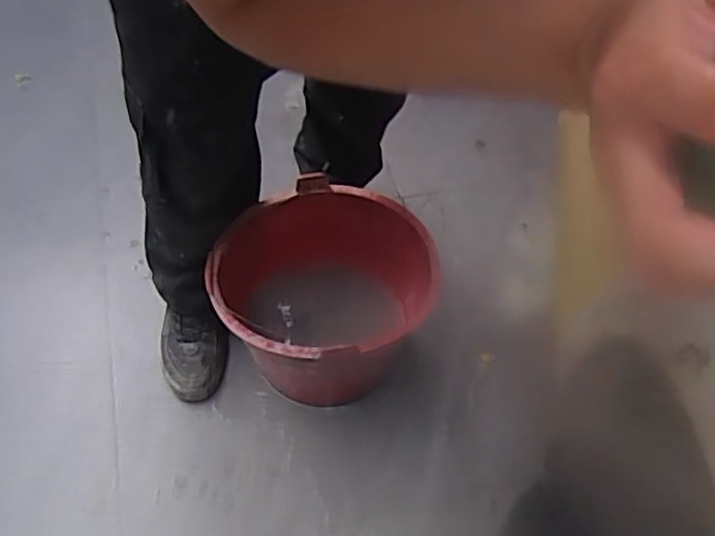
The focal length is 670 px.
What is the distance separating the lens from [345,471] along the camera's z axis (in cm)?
106.7

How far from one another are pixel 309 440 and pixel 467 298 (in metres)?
0.40

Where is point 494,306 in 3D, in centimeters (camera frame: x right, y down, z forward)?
(25.3, 7.2, 125.5)

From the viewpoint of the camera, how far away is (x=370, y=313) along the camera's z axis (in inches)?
43.66

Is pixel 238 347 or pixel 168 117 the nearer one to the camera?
pixel 168 117

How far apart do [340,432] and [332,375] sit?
0.313 feet

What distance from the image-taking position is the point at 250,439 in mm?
1060

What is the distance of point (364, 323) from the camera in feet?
3.63

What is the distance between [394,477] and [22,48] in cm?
143.6

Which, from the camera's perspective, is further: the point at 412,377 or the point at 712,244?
the point at 412,377

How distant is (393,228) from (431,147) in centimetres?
36.8

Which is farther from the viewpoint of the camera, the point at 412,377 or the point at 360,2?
the point at 412,377

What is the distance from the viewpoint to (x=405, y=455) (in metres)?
1.10

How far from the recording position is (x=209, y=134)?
71.0 centimetres

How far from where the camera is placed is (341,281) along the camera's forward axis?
1.12 meters

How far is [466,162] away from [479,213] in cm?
12.1

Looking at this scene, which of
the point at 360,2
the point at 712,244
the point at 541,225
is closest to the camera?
the point at 712,244

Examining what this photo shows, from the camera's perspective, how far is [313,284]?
1122 millimetres

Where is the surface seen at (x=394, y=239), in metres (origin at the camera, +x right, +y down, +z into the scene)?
(0.059, -0.047, 1.105)

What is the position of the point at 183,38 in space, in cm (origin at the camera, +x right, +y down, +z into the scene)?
(-16.7, -22.0, 63.8)

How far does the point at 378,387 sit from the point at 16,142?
3.649 ft

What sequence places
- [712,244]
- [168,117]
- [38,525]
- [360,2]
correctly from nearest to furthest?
[712,244] < [360,2] < [168,117] < [38,525]

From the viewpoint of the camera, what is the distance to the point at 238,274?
1.11 m
